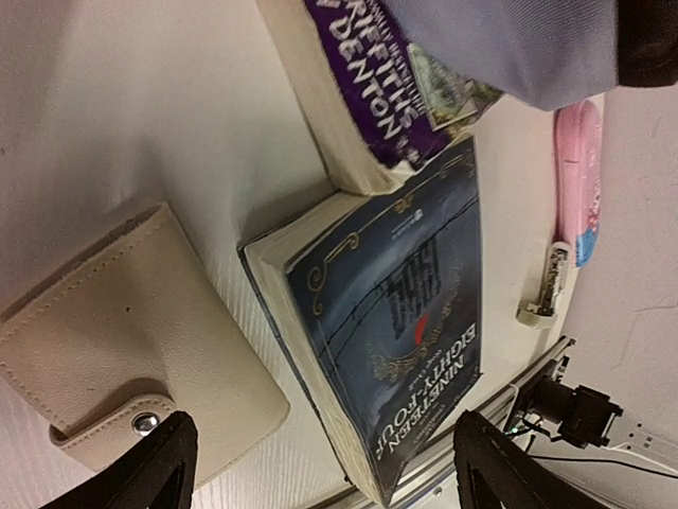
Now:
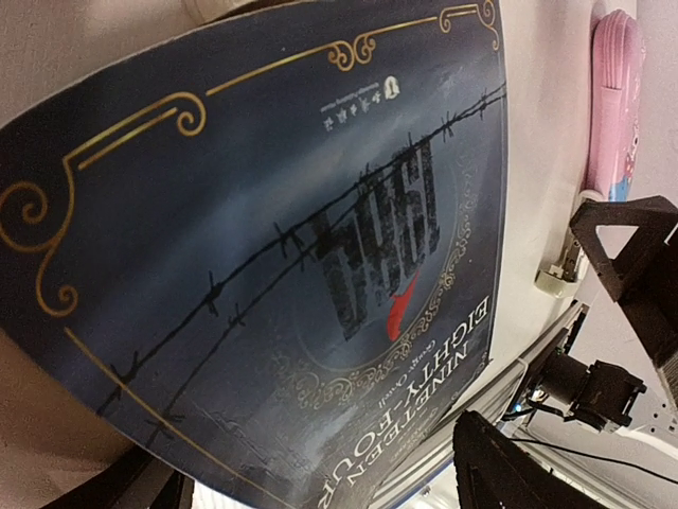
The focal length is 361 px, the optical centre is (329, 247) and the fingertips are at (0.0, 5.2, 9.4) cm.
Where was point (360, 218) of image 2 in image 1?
[404, 277]
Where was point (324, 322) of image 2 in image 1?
[388, 328]
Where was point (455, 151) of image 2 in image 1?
[448, 238]
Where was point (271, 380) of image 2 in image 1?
[365, 356]
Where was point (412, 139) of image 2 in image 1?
[427, 236]
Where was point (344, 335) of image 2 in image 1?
[395, 337]
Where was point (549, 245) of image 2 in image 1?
[526, 288]
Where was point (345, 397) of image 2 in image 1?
[393, 376]
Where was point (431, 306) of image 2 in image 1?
[438, 327]
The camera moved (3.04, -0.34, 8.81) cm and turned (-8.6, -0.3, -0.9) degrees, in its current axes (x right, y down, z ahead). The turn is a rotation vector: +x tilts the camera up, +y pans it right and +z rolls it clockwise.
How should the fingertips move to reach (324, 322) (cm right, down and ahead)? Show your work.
Match in image 1: (388, 328)
Lens distortion: small
Corrected for the turn = (388, 328) rotated by (8.6, 0.3, 0.9) degrees = (388, 273)
Disparity in x = 388 - 324 = 64 px
Pixels from centre = 388 - 329 = 59 px
Depth = (focal length * move right - pixels from centre * move ahead) / disparity = (361 * 3.04 - 59 * 8.81) / 64 = (1097.44 - 519.79) / 64 = 577.65 / 64 = 9.0 cm
Right of the camera = (x - centre x) * depth / focal length = (324 - 329) * 9.0 / 361 = -0.1 cm
Down from the camera = (y - centre y) * depth / focal length = (322 - 247) * 9.0 / 361 = 1.9 cm
Offset = (right, down, depth) - fingertips = (-0.1, 1.9, 9.0) - (0.0, 5.2, 9.4) = (-0.1, -3.3, -0.4) cm
Is that point where the fingertips would close? no
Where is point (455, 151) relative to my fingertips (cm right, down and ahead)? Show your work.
Match in image 1: (448, 238)
Lens distortion: too large to triangulate
Depth by eye ≈ 9.8 cm
Right of the camera ≈ 3.6 cm
Down from the camera ≈ -2.8 cm
Offset = (right, down, depth) - fingertips = (3.6, -2.8, 9.8) - (0.0, 5.2, 9.4) = (3.6, -8.0, 0.4) cm
Is that point where the fingertips would close? no
